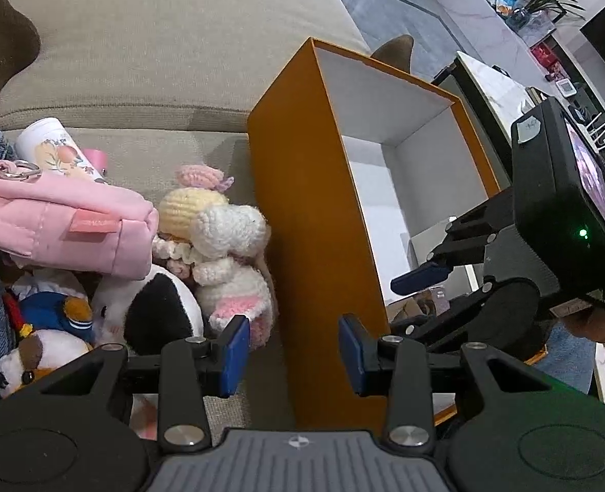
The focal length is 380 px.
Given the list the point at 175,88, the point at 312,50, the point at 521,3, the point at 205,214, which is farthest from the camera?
the point at 521,3

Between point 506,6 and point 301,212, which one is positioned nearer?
point 301,212

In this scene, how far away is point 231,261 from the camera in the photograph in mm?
239

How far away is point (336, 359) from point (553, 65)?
2.59 m

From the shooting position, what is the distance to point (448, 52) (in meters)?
2.13

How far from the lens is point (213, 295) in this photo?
0.755 ft

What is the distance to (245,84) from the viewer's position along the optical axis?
39.7 centimetres

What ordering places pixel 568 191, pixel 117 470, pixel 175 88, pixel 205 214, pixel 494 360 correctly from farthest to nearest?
1. pixel 175 88
2. pixel 205 214
3. pixel 568 191
4. pixel 494 360
5. pixel 117 470

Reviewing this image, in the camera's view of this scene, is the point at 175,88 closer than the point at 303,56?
No

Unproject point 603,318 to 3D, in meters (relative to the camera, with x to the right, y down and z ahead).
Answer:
(0.173, 0.043, 0.170)

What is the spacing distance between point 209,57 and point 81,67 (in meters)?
0.14

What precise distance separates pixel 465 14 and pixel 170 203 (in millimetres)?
2743

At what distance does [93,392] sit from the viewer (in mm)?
70

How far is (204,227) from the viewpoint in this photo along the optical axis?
219mm

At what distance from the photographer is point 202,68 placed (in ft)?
1.22

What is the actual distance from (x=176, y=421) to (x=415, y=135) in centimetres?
43.9

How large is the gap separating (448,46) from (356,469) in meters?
2.69

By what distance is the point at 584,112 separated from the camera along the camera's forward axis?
179.9 centimetres

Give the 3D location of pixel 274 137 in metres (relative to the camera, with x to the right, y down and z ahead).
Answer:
(-0.023, -0.091, 0.317)

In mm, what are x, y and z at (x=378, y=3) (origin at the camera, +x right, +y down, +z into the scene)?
(456, -1431, 1928)

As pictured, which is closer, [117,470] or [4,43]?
[117,470]

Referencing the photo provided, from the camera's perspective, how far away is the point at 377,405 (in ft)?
0.68

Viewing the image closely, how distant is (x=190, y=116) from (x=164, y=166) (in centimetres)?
6.9
